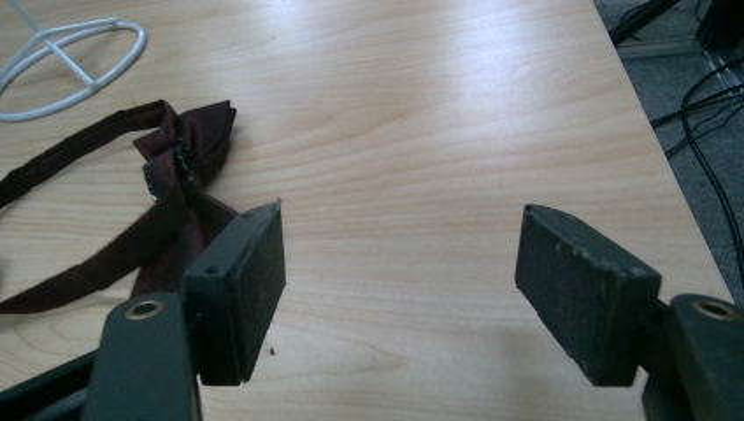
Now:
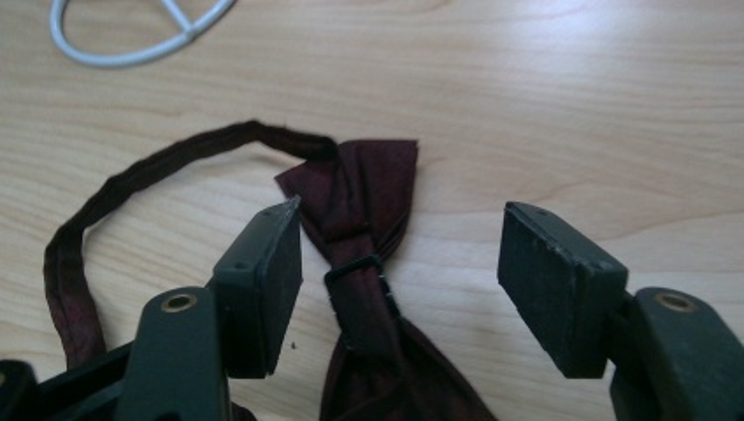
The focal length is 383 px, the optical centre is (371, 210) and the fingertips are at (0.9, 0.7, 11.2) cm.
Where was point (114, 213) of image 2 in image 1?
[18, 201]
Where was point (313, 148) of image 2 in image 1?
[156, 113]
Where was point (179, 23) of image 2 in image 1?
[84, 80]
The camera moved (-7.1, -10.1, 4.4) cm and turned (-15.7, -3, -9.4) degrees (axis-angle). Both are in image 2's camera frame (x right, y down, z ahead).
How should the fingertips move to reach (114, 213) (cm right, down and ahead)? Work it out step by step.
Match in image 1: (18, 201)
Lens distortion: small
Corrected for the turn = (18, 201) rotated by (15.7, 3, 9.4) degrees = (47, 37)
Parallax in y = 37 - 213 = -176 px
Pixels from centre = 37 - 210 = -173 px
Depth = (focal length × move down - pixels from centre × move ahead) / parallax = (383 × (-10.1) - (-173) × 4.4) / (-176) = (-3868.3 - (-761.2)) / (-176) = -3107.1 / (-176) = 17.7 cm
Right of the camera = (x - centre x) × depth / focal length = (114 - 371) × 17.7 / 383 = -11.9 cm
Down from the camera = (y - centre y) × depth / focal length = (213 - 210) × 17.7 / 383 = 0.1 cm
Offset = (right, down, depth) - fingertips = (-11.9, 0.1, 17.7) - (0.9, 0.7, 11.2) = (-12.8, -0.6, 6.5) cm
If I closed now, would that point be between the fingertips? no
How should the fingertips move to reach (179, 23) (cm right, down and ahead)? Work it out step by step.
Match in image 1: (84, 80)
Lens distortion: small
Corrected for the turn = (84, 80) rotated by (15.7, 3, 9.4) degrees = (108, -97)
Parallax in y = -97 - 23 = -120 px
Pixels from centre = -97 - 210 = -307 px
Depth = (focal length × move down - pixels from centre × move ahead) / parallax = (383 × (-10.1) - (-307) × 4.4) / (-120) = (-3868.3 - (-1350.8)) / (-120) = -2517.5 / (-120) = 21.0 cm
Right of the camera = (x - centre x) × depth / focal length = (179 - 371) × 21.0 / 383 = -10.5 cm
Down from the camera = (y - centre y) × depth / focal length = (23 - 210) × 21.0 / 383 = -10.3 cm
Offset = (right, down, depth) - fingertips = (-10.5, -10.3, 21.0) - (0.9, 0.7, 11.2) = (-11.4, -11.0, 9.8) cm
If I closed now, would that point be between the fingertips? no
